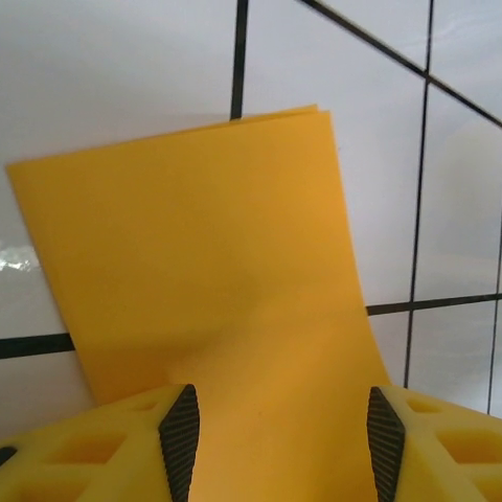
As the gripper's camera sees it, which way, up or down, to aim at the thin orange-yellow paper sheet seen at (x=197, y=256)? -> up
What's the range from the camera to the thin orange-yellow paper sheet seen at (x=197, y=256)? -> approx. 107 mm
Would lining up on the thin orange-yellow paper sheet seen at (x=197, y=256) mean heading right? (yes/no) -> no
